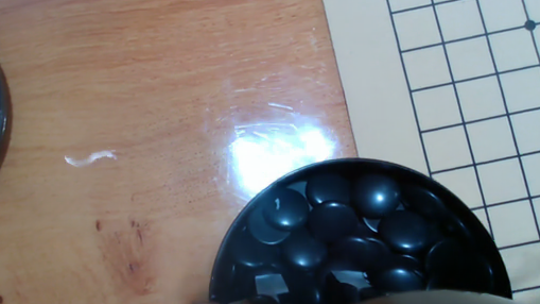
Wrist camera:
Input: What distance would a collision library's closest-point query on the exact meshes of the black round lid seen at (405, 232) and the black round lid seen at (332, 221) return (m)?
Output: 0.010
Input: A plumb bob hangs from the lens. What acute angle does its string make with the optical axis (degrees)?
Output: 9
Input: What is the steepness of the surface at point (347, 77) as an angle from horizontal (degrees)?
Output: 0
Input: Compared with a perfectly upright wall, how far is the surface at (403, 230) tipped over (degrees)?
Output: 82
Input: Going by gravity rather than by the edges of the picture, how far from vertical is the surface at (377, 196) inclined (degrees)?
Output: 82
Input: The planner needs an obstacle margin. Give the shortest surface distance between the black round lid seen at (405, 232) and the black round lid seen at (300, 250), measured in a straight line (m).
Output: 0.026
